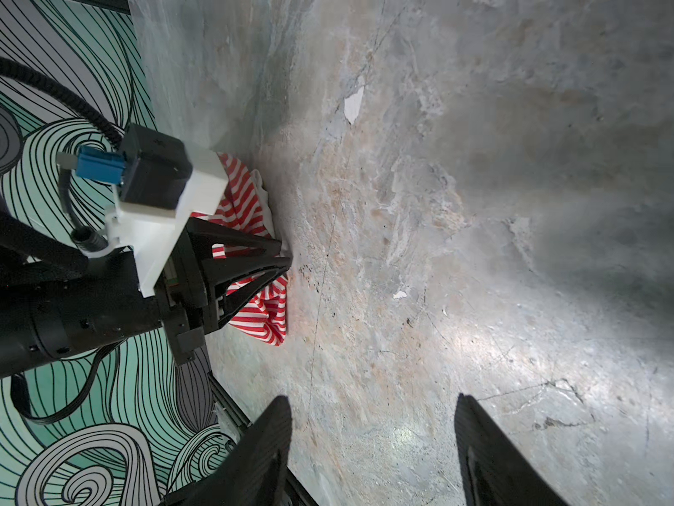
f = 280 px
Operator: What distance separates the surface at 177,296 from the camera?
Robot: Depth: 0.206m.
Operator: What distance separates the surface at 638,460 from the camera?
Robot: Depth: 0.094m.
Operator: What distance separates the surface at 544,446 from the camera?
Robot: Depth: 0.122m.
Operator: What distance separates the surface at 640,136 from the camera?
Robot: Depth: 0.077m.
